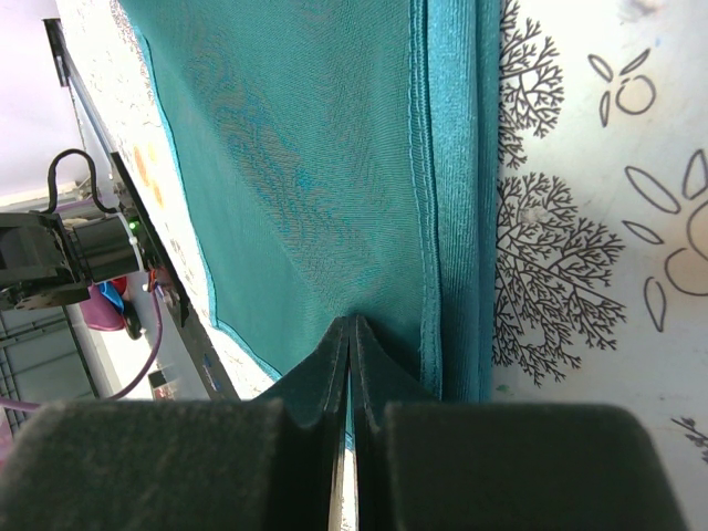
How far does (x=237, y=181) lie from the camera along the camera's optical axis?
0.648 ft

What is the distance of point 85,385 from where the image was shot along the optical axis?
214.2 cm

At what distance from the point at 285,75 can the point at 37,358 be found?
2561 millimetres

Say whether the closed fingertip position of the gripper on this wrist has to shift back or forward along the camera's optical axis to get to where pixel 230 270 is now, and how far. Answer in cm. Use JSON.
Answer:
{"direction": "forward", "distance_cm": 10.1}

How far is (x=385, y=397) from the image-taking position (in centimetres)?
8.0

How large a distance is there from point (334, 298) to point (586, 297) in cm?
8.9

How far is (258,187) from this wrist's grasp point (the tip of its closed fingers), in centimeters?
7.2

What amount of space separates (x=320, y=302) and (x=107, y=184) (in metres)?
0.560

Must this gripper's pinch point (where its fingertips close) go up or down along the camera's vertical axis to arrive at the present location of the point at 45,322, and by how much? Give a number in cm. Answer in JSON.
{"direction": "down", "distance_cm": 24.7}

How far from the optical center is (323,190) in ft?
0.462

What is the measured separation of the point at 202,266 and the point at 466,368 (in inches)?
8.95

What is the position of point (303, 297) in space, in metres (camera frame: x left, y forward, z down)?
(0.021, 0.179, 0.011)

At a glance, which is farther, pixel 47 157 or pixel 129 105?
pixel 47 157

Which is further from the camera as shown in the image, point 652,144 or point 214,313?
point 214,313

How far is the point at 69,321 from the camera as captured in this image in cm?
223.5

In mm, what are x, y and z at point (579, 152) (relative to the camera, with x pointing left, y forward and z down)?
(-39, 75, -21)

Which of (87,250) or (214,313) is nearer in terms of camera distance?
(214,313)

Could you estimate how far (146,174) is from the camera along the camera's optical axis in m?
0.366

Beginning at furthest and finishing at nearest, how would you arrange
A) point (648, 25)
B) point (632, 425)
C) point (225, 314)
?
point (225, 314) > point (648, 25) > point (632, 425)

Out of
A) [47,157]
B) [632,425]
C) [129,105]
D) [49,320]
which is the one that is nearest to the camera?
[632,425]

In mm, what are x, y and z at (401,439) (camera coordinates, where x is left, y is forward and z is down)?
(-3, 32, 12)

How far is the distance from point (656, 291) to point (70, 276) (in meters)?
0.447

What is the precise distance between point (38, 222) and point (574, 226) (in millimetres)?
447

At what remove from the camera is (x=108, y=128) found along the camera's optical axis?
0.445m

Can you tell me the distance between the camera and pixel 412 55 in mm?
90

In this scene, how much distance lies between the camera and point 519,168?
8.6 centimetres

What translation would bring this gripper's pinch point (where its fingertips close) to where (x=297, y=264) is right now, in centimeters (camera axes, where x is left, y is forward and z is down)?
(2.1, 2.4, -2.1)
